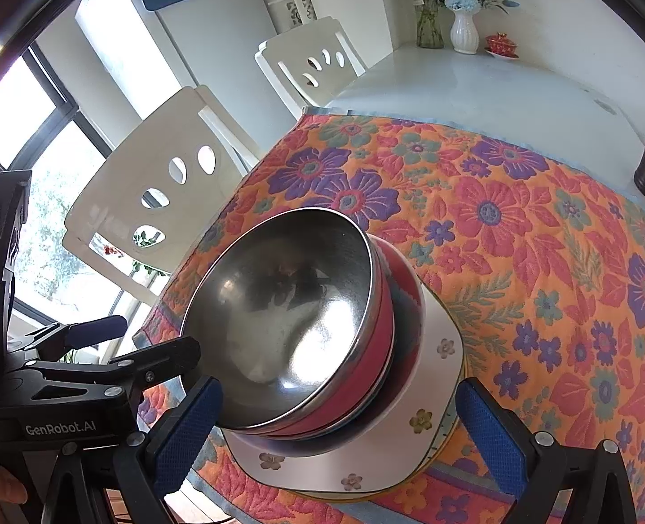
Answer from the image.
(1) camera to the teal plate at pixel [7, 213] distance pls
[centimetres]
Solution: Not found
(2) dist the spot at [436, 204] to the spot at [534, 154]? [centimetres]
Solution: About 21.9 cm
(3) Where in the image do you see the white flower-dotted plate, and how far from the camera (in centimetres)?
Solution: [437, 377], 16.1 cm
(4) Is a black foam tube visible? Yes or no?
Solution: No
